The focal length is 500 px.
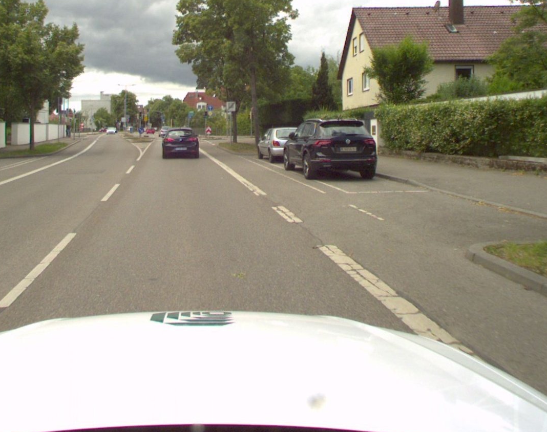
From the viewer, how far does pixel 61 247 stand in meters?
6.15

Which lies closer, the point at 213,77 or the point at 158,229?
the point at 158,229

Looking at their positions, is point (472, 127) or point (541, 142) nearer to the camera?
point (541, 142)

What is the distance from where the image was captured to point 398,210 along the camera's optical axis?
9.17 meters

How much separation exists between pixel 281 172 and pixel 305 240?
917 cm

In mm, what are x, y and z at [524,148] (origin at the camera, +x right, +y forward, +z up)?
(6243, 13988, 1812)

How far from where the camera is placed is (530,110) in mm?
13211

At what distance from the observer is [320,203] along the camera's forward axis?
987cm

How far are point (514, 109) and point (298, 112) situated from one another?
1923 centimetres

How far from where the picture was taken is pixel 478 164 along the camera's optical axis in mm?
14787

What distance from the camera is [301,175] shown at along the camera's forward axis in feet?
49.2

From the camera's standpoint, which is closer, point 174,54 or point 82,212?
point 82,212

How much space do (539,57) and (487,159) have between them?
3669 millimetres

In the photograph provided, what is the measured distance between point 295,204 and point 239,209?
1.08 meters

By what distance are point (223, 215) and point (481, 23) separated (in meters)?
33.0

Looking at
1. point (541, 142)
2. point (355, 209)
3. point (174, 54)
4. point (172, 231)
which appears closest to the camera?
point (172, 231)

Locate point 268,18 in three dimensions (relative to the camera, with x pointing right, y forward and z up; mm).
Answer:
(-316, 24627, 9971)

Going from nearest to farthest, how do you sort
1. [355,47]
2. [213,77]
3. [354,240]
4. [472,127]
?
[354,240]
[472,127]
[213,77]
[355,47]

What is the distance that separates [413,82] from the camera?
25.9 m

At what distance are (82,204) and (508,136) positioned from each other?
36.6ft

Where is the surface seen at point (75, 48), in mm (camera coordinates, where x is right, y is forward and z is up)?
(-10553, 24018, 8618)

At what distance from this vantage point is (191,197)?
10596 millimetres

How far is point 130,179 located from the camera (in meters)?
14.1
